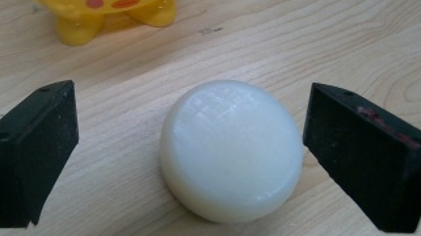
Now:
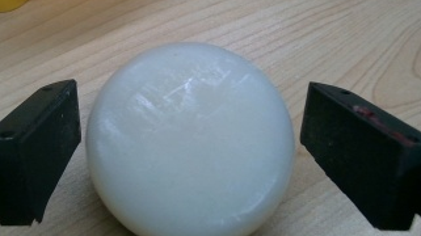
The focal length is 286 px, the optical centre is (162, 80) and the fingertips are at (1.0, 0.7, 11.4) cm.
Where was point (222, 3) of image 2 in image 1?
[242, 48]
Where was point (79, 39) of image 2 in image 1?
[136, 71]
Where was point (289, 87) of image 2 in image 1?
[294, 114]
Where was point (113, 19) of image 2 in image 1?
[160, 56]
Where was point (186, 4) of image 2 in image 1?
[216, 48]
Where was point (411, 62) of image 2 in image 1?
[382, 101]
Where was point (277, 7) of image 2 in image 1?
[284, 54]
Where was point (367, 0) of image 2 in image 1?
[351, 53]
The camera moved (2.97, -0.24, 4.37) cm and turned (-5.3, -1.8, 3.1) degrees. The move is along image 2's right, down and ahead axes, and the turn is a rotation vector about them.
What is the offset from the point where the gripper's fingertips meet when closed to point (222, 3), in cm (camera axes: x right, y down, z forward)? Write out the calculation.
Match in image 1: (242, 48)
Lens distortion: small
Without the rotation = (242, 48) rotated by (5.3, 1.8, -3.1) degrees = (250, 16)
Disparity in x = 250 - 222 = 28 px
Pixels from centre = 250 - 162 = 88 px
Depth = (focal length * move right - pixels from centre * move ahead) / disparity = (286 * 2.97 - 88 * 4.37) / 28 = (849.42 - 384.56) / 28 = 464.86 / 28 = 16.6 cm
Right of the camera = (x - centre x) * depth / focal length = (222 - 162) * 16.6 / 286 = 3.5 cm
Down from the camera = (y - centre y) * depth / focal length = (3 - 80) * 16.6 / 286 = -4.5 cm
Offset = (right, down, depth) - fingertips = (3.5, -4.5, 16.6) - (1.0, 0.7, 11.4) = (2.5, -5.2, 5.2) cm
Would closing now pinch that exact spot? no
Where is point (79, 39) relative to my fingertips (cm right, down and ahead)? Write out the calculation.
Match in image 1: (136, 71)
Lens distortion: small
Without the rotation = (136, 71) rotated by (5.3, 1.8, -3.1) degrees = (144, 46)
Disparity in x = 144 - 79 = 65 px
Pixels from centre = 144 - 162 = -18 px
Depth = (focal length * move right - pixels from centre * move ahead) / disparity = (286 * 2.97 - (-18) * 4.37) / 65 = (849.42 - (-78.66)) / 65 = 928.08 / 65 = 14.3 cm
Right of the camera = (x - centre x) * depth / focal length = (79 - 162) * 14.3 / 286 = -4.2 cm
Down from the camera = (y - centre y) * depth / focal length = (39 - 80) * 14.3 / 286 = -2.1 cm
Offset = (right, down, depth) - fingertips = (-4.2, -2.1, 14.3) - (1.0, 0.7, 11.4) = (-5.2, -2.8, 2.9) cm
Would closing now pinch that exact spot? no
